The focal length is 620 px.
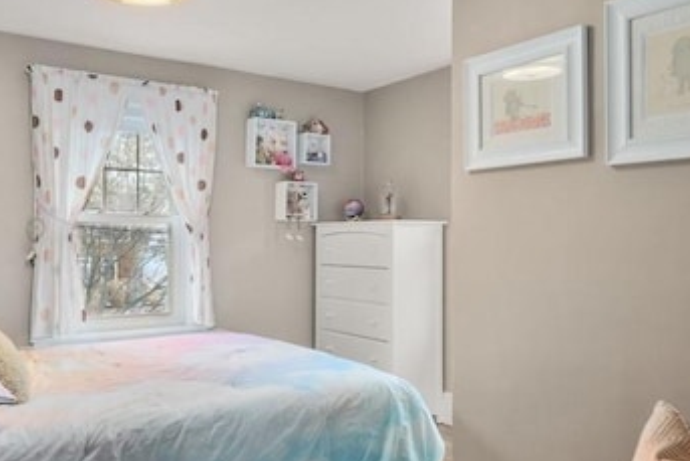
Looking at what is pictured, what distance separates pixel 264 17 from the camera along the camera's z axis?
3.36m

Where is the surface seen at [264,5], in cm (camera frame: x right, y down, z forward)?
(-41, -111, 319)

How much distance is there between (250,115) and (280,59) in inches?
19.1

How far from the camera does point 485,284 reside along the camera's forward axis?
100 inches

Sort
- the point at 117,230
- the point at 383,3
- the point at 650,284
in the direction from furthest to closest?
the point at 117,230 → the point at 383,3 → the point at 650,284

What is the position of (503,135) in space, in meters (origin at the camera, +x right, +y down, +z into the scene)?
(0.61, -0.36, 2.49)

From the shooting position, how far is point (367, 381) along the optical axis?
2.47 metres

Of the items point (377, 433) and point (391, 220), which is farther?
point (391, 220)

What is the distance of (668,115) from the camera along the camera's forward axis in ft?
6.55

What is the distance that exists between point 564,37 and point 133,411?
194cm

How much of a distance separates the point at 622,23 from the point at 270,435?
179cm

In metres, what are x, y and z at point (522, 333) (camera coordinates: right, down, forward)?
(0.67, 0.40, 2.39)

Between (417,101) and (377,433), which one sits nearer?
(377,433)

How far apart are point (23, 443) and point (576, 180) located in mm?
1986

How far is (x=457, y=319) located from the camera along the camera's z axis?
263 centimetres

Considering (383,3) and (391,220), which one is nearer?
(383,3)

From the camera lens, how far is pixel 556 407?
2239 millimetres

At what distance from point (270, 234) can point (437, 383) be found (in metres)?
1.58

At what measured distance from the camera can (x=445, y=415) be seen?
165 inches

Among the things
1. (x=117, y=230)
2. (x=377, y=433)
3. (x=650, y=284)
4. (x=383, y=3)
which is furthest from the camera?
(x=117, y=230)

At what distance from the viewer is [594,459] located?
210 cm

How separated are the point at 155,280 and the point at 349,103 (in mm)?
2073

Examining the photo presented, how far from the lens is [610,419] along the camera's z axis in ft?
6.81
